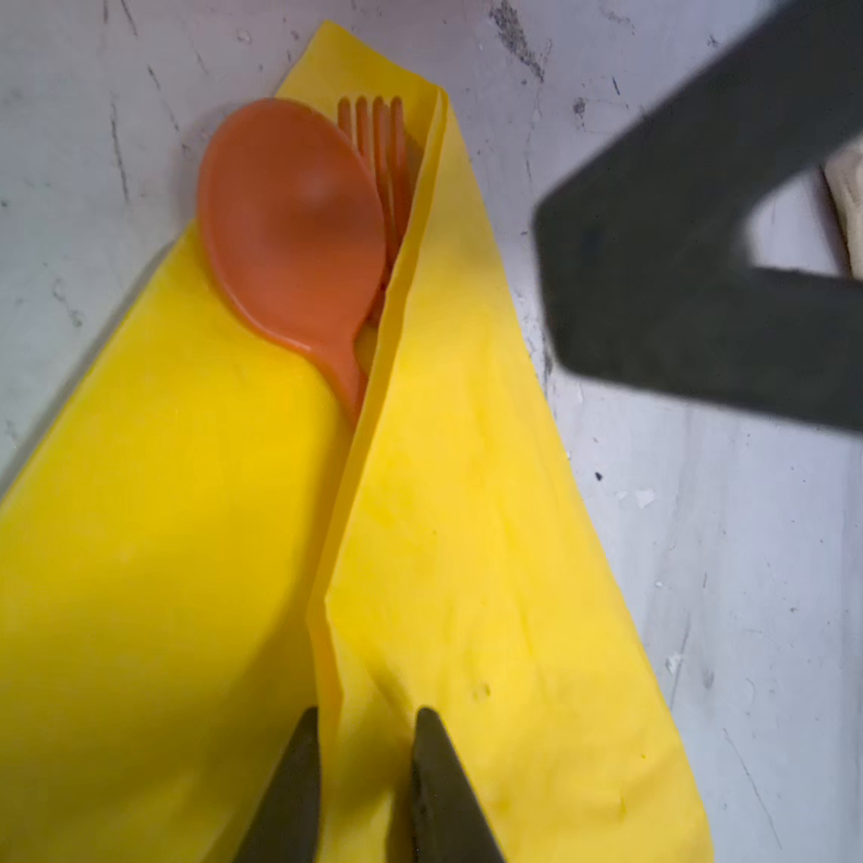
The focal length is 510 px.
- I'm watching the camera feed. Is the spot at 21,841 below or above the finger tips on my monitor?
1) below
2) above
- 1)
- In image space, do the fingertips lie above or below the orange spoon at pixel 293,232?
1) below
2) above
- 1)
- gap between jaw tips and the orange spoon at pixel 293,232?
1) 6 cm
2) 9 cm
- 2)
